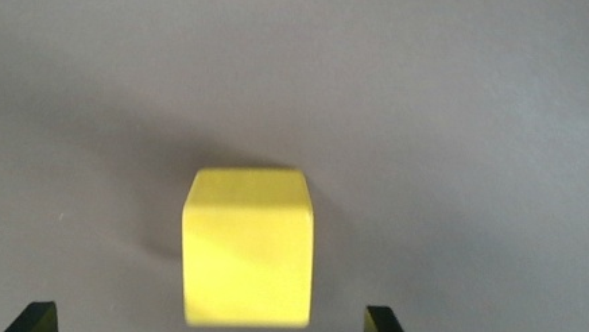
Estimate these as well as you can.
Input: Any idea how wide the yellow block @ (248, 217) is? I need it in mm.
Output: 49 mm
